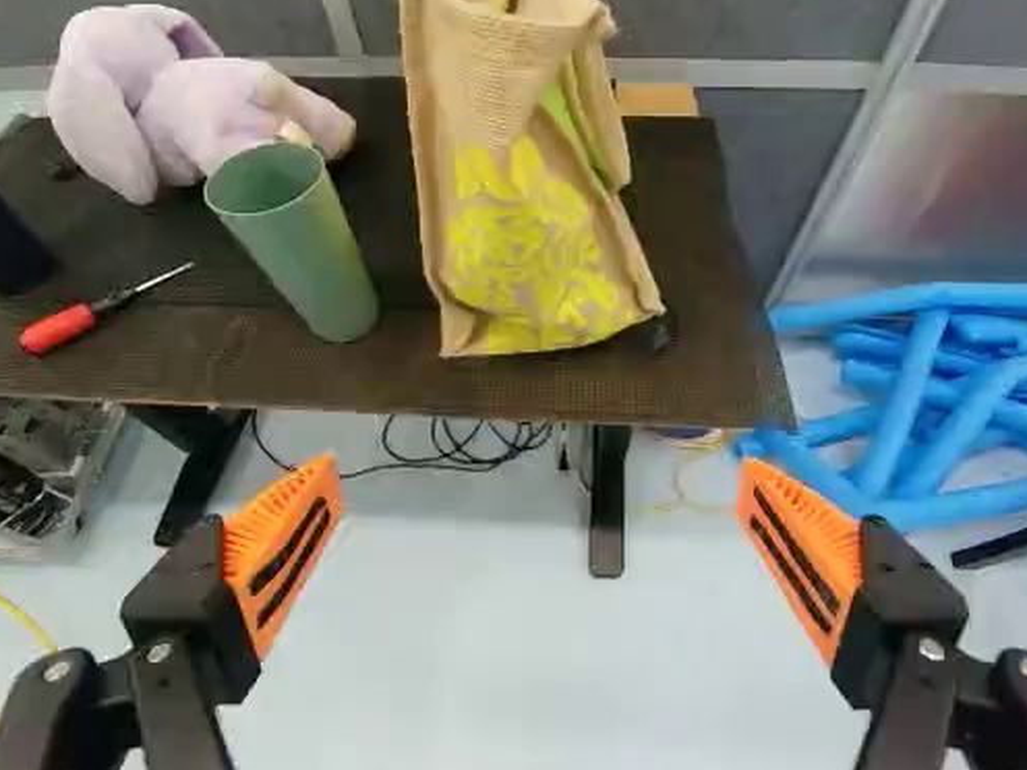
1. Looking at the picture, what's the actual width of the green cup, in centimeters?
8.4
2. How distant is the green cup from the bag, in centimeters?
20.2
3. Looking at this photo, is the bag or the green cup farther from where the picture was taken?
green cup
